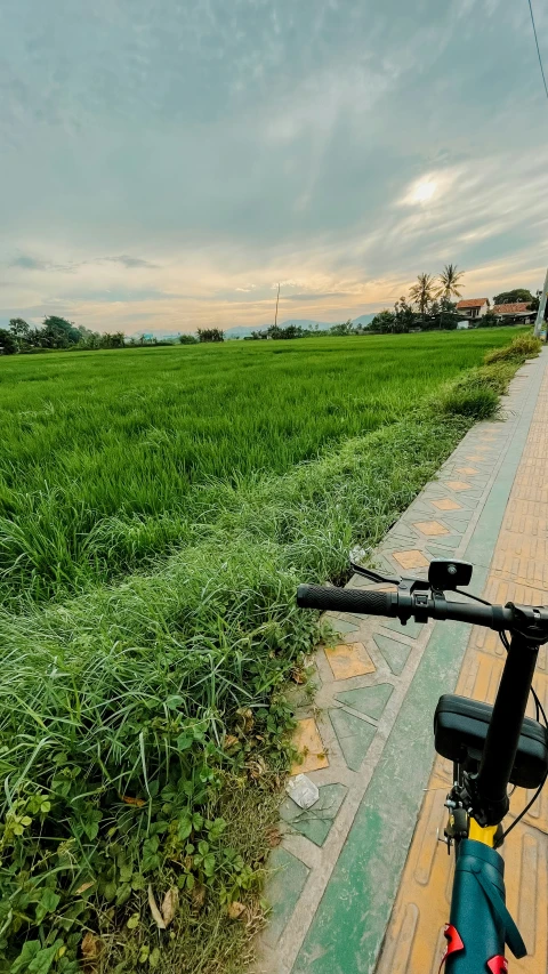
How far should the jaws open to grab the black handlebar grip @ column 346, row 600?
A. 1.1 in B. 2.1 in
A
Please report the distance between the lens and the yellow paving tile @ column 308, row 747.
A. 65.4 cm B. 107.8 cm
B
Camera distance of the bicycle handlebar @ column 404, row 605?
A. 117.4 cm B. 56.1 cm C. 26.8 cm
B
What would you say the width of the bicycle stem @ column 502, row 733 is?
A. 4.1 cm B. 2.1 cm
A
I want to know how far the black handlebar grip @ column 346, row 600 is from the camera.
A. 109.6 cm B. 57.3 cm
B
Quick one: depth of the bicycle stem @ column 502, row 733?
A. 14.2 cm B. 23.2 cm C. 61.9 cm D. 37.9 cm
C
